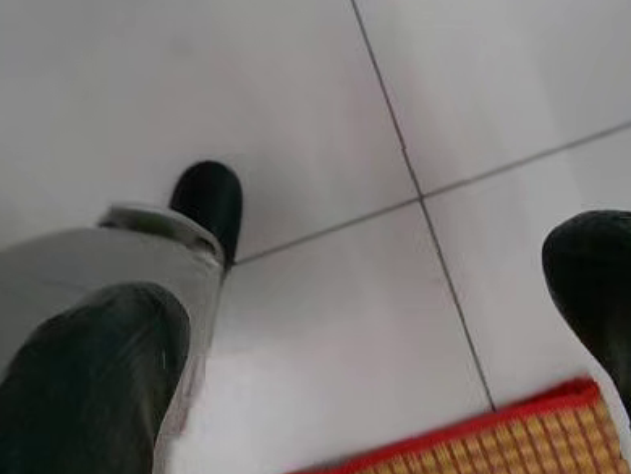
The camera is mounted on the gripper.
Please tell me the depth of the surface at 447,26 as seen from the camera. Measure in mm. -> It's about 599 millimetres away.
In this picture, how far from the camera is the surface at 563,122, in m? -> I'd say 0.61 metres.
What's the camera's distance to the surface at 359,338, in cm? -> It's about 63 centimetres away.
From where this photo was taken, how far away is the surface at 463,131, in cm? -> Estimated at 61 centimetres.
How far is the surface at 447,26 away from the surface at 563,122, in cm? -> I'd say 14 centimetres.
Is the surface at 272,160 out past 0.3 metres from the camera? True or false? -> True.
